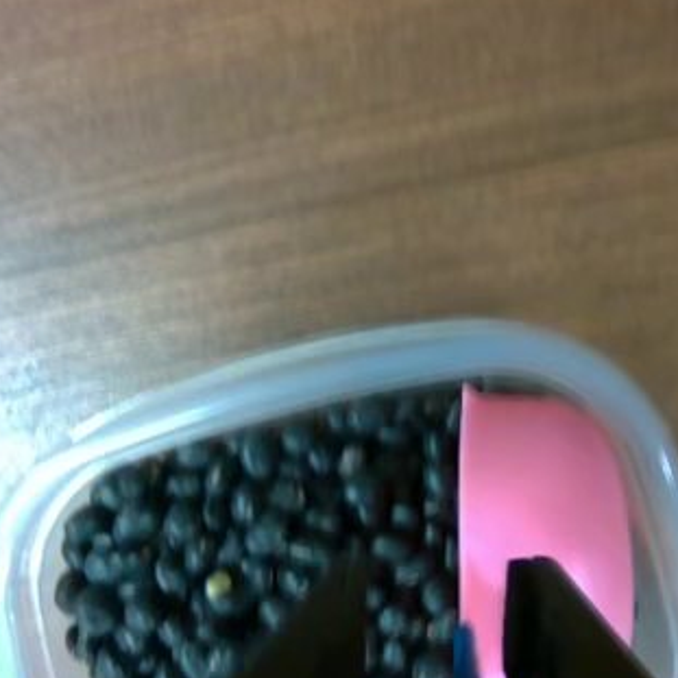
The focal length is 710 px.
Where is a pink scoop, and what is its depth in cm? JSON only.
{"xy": [543, 493], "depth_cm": 15.0}
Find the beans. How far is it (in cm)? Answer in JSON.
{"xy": [238, 550], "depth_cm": 16.5}
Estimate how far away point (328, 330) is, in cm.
22.8
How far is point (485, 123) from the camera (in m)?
0.23
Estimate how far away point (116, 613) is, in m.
0.16
